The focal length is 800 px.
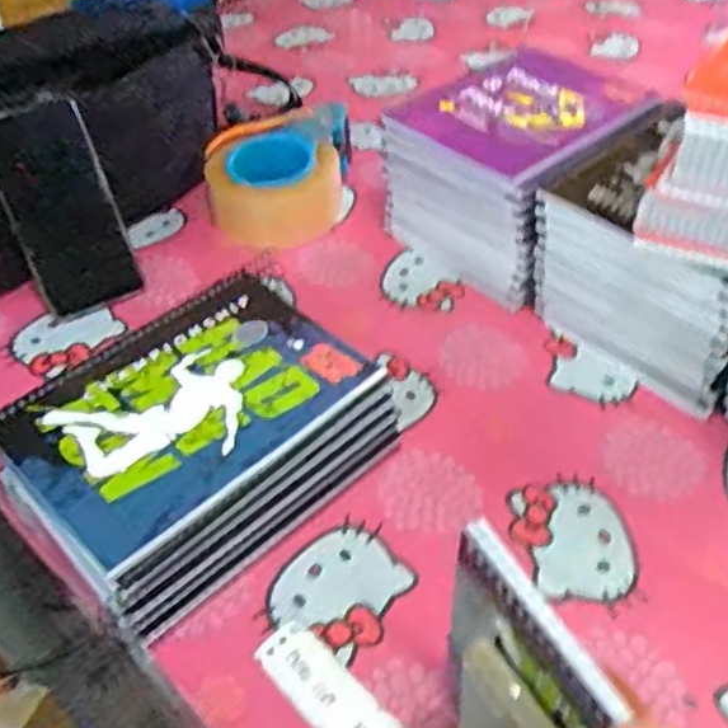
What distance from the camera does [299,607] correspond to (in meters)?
0.478

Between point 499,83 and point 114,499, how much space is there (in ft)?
1.550

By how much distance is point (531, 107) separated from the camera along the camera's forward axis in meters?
0.657

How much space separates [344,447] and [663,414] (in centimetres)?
23.3

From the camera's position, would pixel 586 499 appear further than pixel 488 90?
No

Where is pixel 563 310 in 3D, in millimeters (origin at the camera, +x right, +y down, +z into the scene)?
(157, -42, 616)

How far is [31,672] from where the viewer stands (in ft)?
2.836

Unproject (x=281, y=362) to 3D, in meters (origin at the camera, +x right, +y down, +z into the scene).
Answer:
(-0.053, -0.002, 0.529)

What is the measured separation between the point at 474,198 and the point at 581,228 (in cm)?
9.7

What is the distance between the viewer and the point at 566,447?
21.35 inches

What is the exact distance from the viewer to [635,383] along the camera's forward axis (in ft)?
1.912

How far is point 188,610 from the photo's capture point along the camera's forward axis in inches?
18.68

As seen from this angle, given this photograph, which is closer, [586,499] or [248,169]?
[586,499]

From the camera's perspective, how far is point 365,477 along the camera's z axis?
53.6cm

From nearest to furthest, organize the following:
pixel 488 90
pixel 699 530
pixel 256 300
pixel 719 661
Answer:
pixel 719 661, pixel 699 530, pixel 256 300, pixel 488 90

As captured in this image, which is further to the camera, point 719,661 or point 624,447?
point 624,447

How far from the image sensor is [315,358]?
0.531 meters

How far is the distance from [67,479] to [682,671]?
0.354m

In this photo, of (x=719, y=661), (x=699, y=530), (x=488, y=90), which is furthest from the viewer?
(x=488, y=90)

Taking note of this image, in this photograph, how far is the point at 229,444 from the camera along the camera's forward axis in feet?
1.578

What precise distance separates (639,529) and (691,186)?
0.213 m

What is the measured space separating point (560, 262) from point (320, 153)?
0.259 meters

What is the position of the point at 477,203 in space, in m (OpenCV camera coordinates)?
(0.089, -0.127, 0.618)
